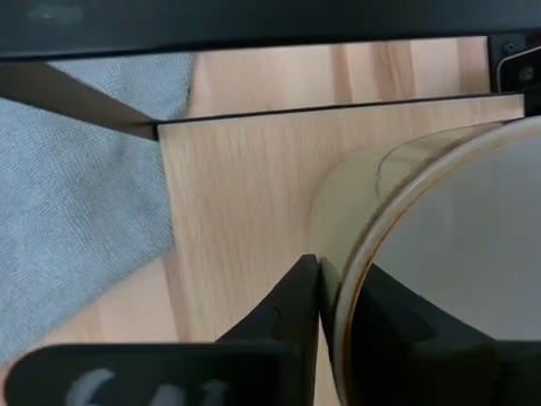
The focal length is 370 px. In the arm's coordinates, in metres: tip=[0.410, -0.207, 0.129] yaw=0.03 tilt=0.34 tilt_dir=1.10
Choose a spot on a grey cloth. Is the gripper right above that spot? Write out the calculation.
Grey cloth: at (50, 202)
Going straight down, the gripper lands at: (288, 233)
Offset right in the picture ≈ -0.131 m
Offset up in the picture ≈ 0.017 m
Picture right, in the arm's axes = (cos(yaw), sin(yaw)) = (cos(0.03), sin(0.03)) = (1.000, 0.030)
Picture up, in the arm's axes = (-sin(yaw), cos(yaw)) = (-0.030, 1.000)
Move = offset right × picture right + offset up × picture up = -0.131 × (1.000, 0.030) + 0.017 × (-0.030, 1.000) = (-0.132, 0.013) m
New position = tip + move = (0.410, -0.207) + (-0.132, 0.013) = (0.278, -0.194) m
Length of the move = √((-0.132)² + 0.013²) = 0.133 m
Lined up (within 0.02 m)? 0.133 ≥ 0.02, so no
